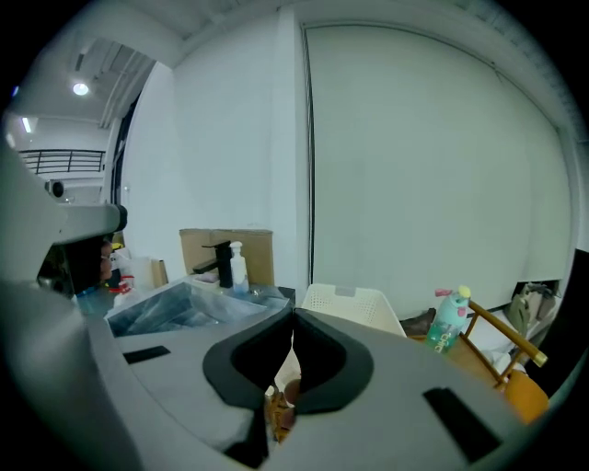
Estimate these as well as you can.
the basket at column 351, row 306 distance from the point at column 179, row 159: 1.164 metres.
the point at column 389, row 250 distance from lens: 0.588 metres.
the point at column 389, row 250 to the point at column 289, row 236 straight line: 0.488 metres.
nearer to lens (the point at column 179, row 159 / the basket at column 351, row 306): The basket at column 351, row 306.
